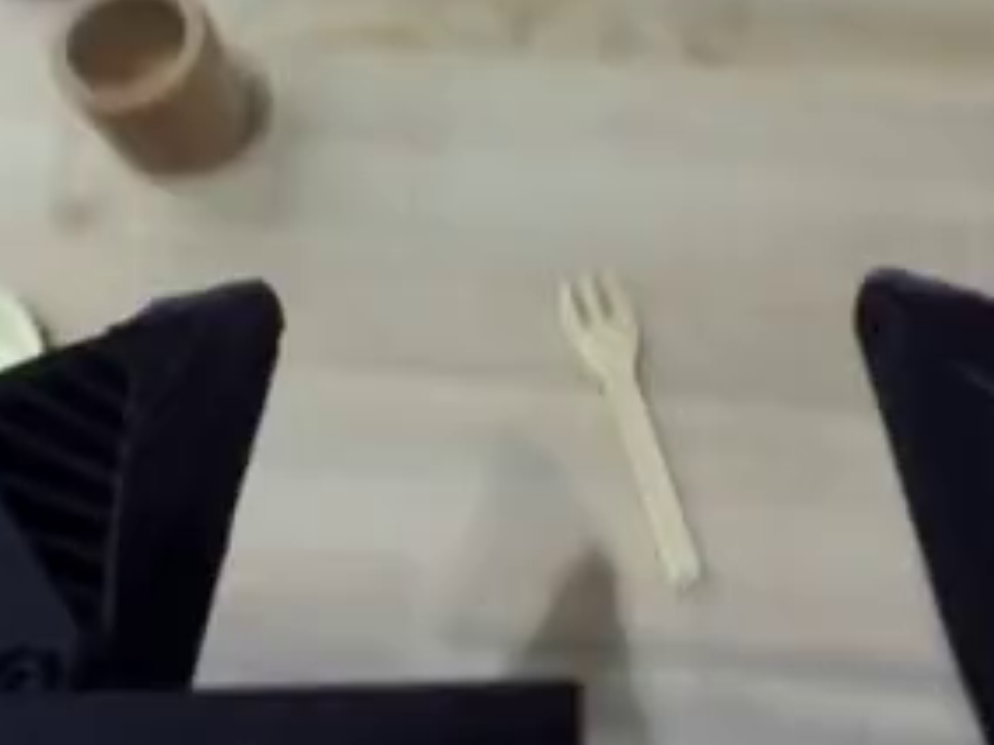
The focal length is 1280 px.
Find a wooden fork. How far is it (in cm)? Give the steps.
Location: (593, 299)
Edges: (583, 279), (702, 566)
Size in the image = sqrt((702 - 583)^2 + (566 - 279)^2) = 311 px
True size: about 10.6 cm
Distance from the camera = focal length * true size / size in the image = 1280 * 10.6 / 311 = 43.6 cm
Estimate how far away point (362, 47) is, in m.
0.52
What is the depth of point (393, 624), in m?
0.41
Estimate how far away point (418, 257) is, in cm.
47.1
